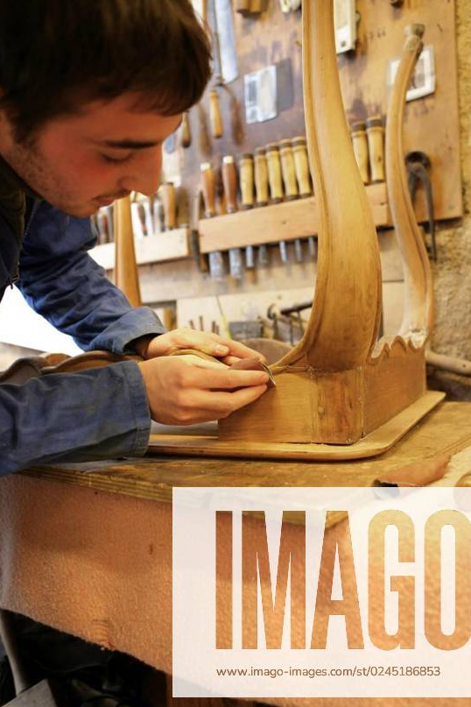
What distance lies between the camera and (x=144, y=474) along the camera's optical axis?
0.70m

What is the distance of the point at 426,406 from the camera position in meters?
1.10

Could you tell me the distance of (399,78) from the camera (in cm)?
138

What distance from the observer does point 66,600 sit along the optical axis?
750mm

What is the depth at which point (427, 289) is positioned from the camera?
1.40m

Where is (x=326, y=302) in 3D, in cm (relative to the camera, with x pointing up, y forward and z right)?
(7, 78, 12)

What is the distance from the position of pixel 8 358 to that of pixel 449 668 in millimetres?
2559

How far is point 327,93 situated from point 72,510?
0.65 meters

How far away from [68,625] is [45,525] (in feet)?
0.44

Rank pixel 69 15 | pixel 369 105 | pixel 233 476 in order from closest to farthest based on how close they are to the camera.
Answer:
pixel 69 15, pixel 233 476, pixel 369 105

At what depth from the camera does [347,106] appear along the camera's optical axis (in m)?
1.71

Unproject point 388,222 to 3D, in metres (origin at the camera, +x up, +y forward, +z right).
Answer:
(0.35, 1.58, 0.41)

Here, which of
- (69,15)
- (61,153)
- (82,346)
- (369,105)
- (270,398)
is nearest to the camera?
(69,15)

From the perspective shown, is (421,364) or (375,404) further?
(421,364)

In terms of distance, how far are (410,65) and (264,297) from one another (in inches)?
30.7

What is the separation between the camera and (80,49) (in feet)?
1.62

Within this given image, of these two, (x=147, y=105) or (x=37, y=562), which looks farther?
(x=37, y=562)

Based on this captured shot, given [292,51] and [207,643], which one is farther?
[292,51]

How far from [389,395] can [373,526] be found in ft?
1.44

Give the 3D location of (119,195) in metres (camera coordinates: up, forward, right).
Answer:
(0.18, 0.66, -0.13)

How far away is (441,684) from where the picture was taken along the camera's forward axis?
453 mm

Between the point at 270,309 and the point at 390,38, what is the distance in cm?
82

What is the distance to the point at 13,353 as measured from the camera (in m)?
2.66
